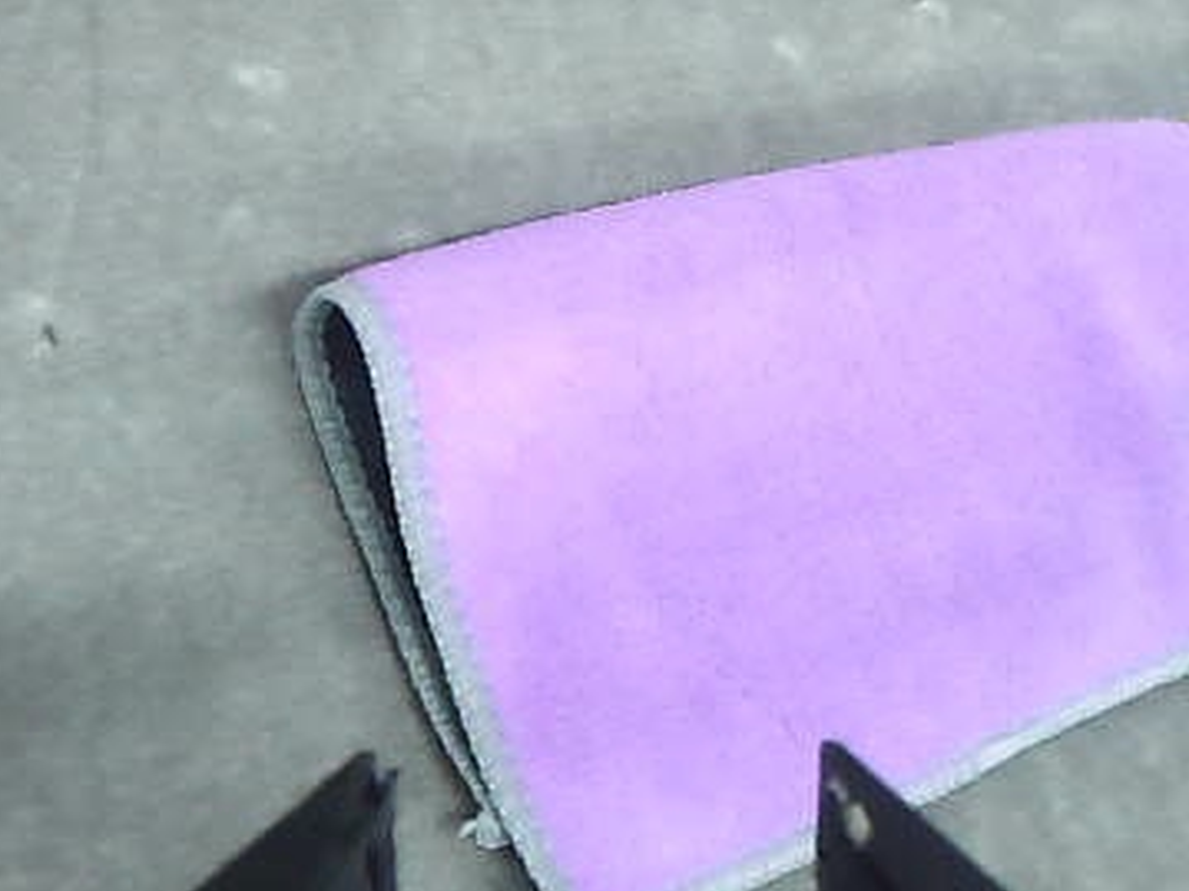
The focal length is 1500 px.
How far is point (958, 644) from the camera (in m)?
0.307
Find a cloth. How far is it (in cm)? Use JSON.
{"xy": [922, 455], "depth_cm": 31.5}
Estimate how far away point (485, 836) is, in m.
0.262
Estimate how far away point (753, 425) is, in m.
0.296
